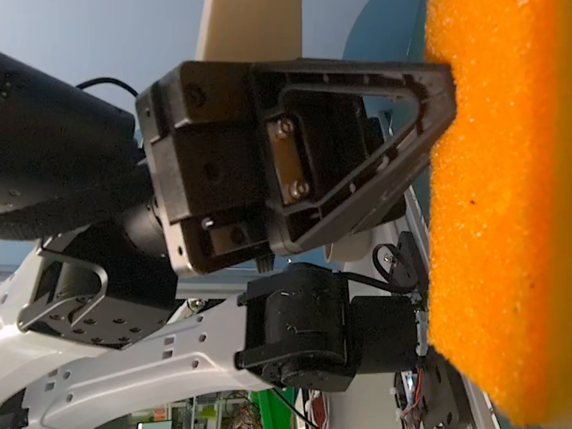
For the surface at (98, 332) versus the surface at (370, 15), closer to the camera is the surface at (98, 332).
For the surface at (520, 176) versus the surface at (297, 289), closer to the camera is the surface at (520, 176).
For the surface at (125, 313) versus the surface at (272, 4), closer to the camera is the surface at (272, 4).
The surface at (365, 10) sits 59.3 cm from the camera.
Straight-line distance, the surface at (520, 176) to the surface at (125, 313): 23.2 cm.
